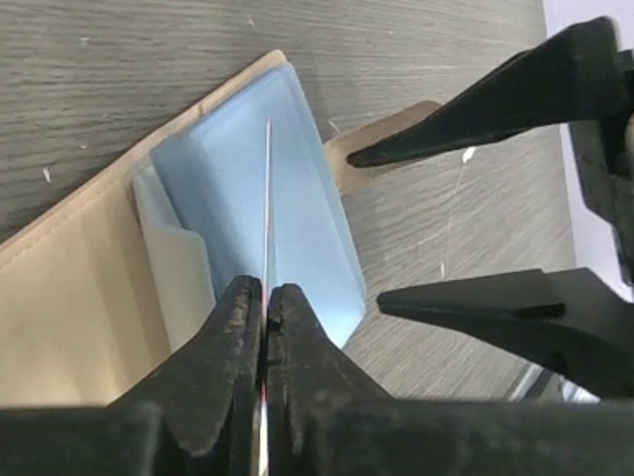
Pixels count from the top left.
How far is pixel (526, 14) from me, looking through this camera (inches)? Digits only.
23.2
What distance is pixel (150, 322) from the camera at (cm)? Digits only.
18.3
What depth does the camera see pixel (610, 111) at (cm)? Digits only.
17.5
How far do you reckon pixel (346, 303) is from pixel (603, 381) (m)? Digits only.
0.089
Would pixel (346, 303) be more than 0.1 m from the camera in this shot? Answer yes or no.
Yes.
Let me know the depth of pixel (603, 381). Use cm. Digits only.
19.6
